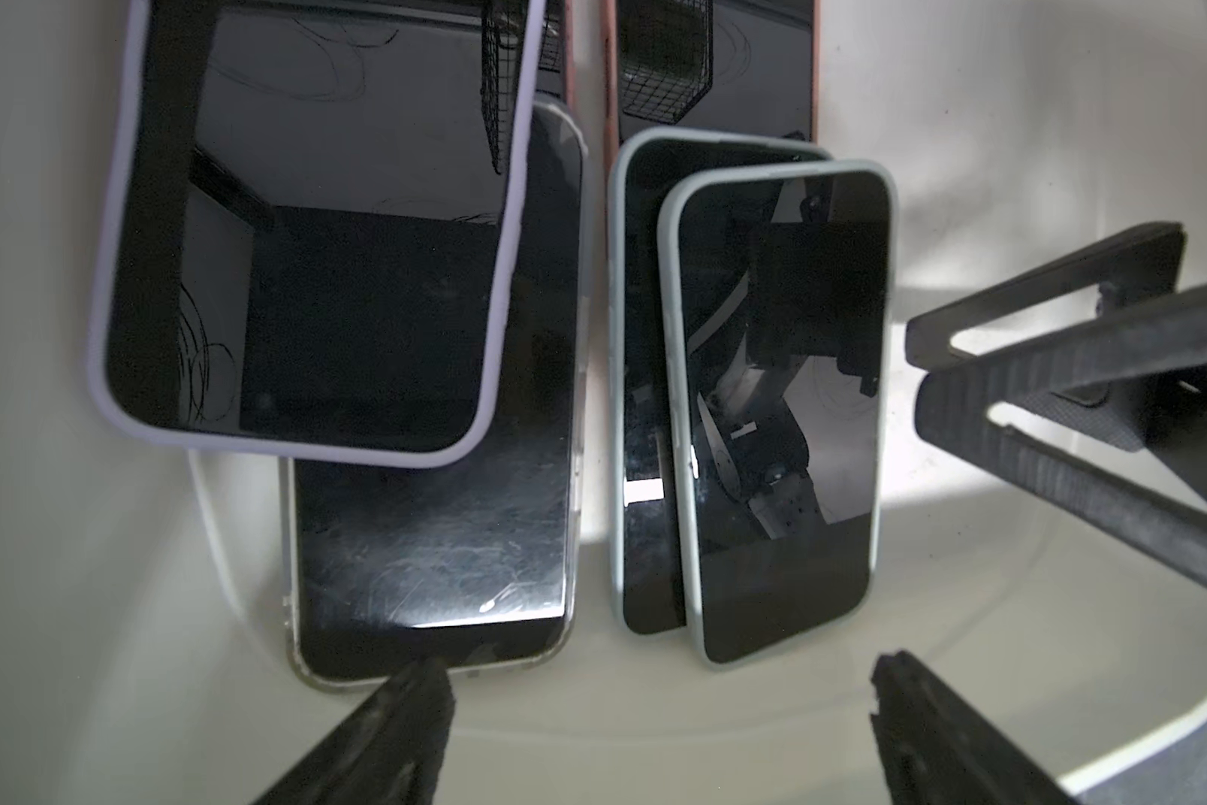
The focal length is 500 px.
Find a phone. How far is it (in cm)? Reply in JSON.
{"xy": [776, 288], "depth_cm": 14.9}
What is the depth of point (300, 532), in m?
0.13
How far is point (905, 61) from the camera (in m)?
0.18
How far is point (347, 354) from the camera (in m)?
0.11
